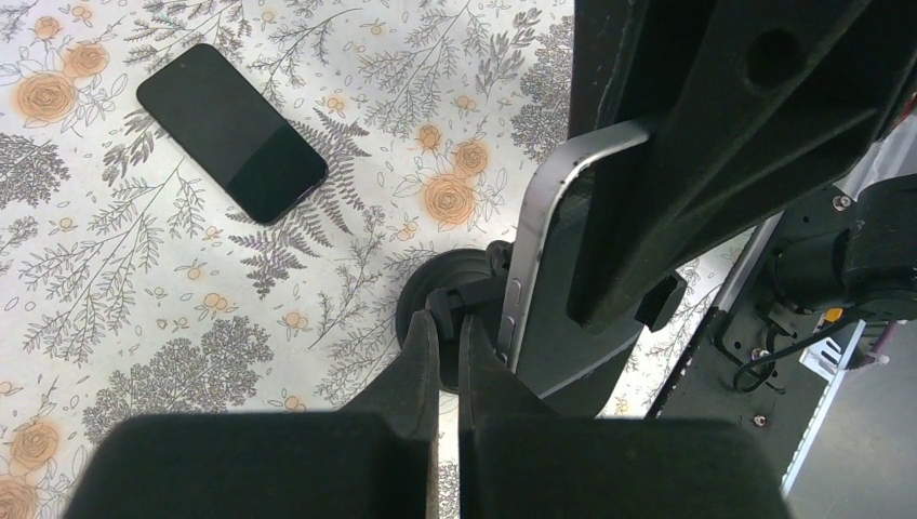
### Please work out how wide the black phone near x=224, y=123 is. Use inches.
2.8 in

### Check the length of the black phone near x=224, y=123. Use inches.
5.8 in

